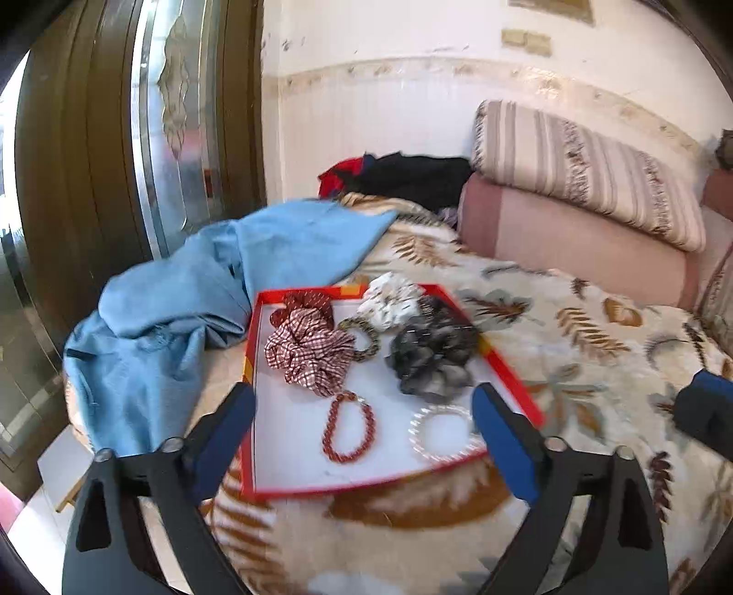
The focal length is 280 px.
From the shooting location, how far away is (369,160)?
0.85 metres

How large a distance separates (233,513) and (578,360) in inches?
17.55

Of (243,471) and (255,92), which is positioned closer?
(243,471)

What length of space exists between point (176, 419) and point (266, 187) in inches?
45.28

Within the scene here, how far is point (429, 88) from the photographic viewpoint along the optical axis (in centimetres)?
73.2

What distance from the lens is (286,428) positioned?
22.6cm

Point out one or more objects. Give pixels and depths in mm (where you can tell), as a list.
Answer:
- leopard hair tie (364, 337)
- dark grey scrunchie (433, 357): 260 mm
- crumpled blue cloth (183, 311): 285 mm
- red-rimmed shallow box (506, 377): 271 mm
- clear pearl bracelet (442, 433)
- red checked scrunchie (312, 353): 263 mm

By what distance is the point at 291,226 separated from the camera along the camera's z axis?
2.092ft

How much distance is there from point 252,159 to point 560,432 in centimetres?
129.7

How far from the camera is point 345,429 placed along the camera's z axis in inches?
9.04

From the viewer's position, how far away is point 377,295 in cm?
36.9

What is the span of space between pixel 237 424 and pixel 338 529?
5.42 inches

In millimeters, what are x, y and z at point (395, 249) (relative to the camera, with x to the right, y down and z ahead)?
(64, -121, 586)

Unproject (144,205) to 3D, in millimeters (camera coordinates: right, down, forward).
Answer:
(-711, -326, 659)

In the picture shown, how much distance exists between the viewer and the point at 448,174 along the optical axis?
0.74 metres

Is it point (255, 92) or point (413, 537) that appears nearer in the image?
point (413, 537)

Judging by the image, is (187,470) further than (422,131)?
No

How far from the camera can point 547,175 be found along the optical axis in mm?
490
